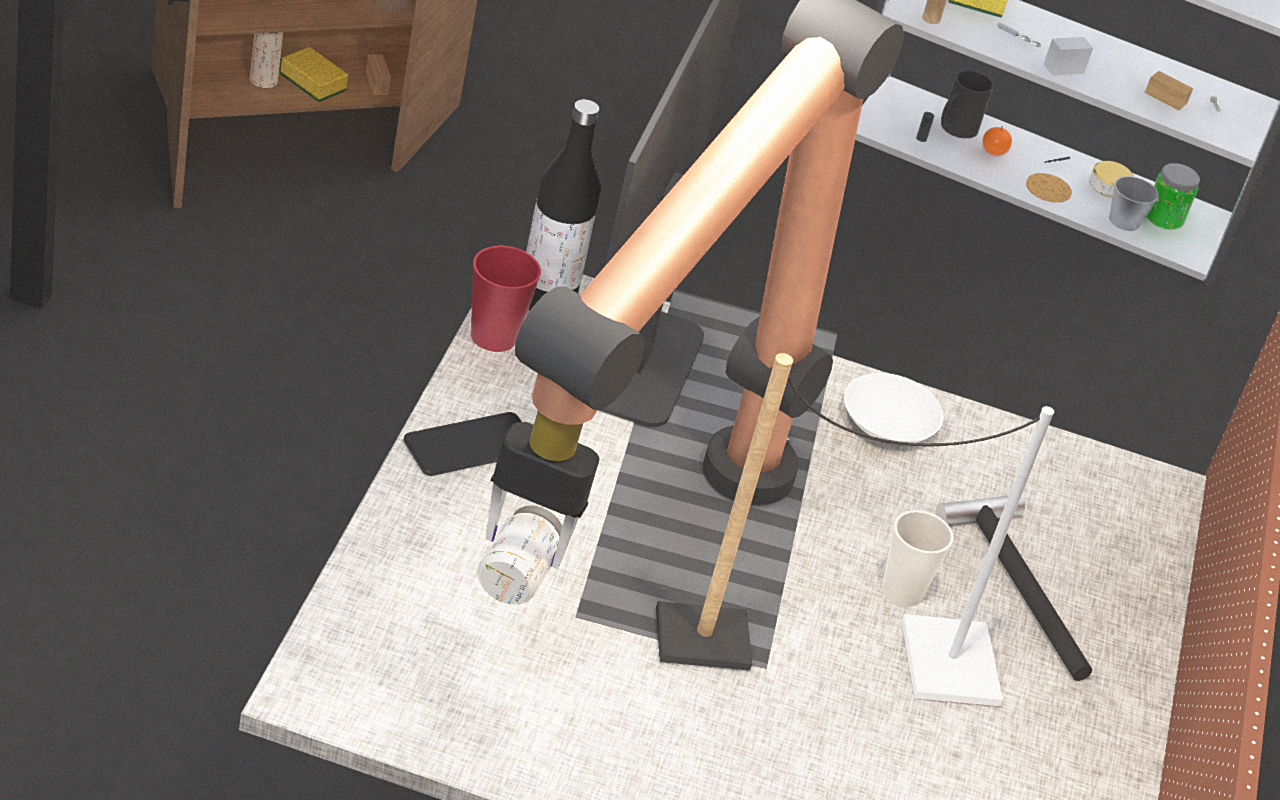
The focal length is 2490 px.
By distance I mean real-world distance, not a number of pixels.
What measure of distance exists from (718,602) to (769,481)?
0.869 feet

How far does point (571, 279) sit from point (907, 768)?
807 mm

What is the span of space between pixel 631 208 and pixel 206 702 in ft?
4.067

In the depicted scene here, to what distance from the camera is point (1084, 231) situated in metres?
4.897

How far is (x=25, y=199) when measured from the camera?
4.012m

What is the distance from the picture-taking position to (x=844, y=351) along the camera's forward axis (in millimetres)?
4468

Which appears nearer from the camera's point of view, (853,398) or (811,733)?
(811,733)

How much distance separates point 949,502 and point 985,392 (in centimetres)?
145.6

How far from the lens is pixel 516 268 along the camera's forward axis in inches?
122.51

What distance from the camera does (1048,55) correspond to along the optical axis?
4768 mm

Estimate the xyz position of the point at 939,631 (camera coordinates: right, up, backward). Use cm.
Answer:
(34.4, -26.6, -286.3)

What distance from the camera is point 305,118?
4.700 meters

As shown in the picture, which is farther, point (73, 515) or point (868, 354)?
point (868, 354)

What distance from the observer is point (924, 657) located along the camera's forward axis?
111.26 inches

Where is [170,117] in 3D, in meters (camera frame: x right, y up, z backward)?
(-0.853, 0.513, -4.523)

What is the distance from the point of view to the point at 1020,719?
2802 millimetres

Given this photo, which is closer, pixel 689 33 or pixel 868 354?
pixel 868 354
